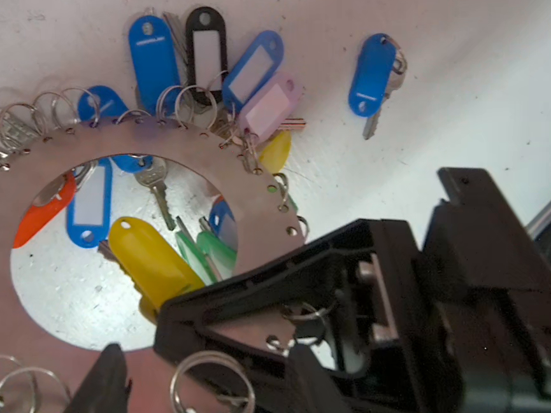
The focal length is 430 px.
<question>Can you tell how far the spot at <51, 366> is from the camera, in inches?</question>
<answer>About 5.1 inches.</answer>
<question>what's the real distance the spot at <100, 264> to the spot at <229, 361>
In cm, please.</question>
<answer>Estimated: 12.6 centimetres.</answer>
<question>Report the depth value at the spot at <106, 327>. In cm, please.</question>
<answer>Approximately 24.0 centimetres.</answer>
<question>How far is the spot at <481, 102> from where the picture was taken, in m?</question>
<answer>The spot at <481, 102> sits about 0.320 metres away.</answer>
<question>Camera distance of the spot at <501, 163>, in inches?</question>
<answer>It's roughly 13.6 inches from the lens.</answer>
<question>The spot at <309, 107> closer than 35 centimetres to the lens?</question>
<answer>yes</answer>
